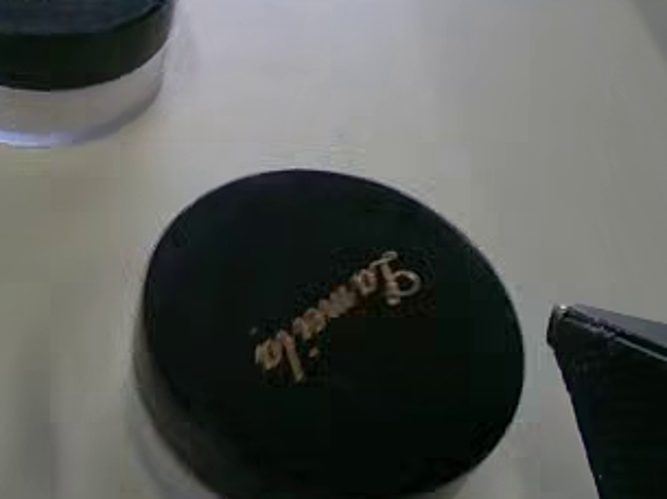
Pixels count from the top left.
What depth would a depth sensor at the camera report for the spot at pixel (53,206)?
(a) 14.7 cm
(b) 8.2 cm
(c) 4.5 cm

a

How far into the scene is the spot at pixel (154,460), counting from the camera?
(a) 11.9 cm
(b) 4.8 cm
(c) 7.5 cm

a

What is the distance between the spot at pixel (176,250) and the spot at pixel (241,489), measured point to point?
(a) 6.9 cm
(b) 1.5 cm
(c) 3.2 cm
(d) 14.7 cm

c

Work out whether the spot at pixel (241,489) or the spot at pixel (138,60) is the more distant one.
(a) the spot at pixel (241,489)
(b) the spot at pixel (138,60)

b

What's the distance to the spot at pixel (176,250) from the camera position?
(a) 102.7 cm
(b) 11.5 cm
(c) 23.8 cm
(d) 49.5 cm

b

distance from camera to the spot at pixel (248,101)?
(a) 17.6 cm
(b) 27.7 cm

a

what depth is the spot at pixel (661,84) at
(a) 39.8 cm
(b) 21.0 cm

b

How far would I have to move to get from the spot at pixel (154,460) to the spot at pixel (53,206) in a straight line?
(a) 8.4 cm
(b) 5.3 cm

b

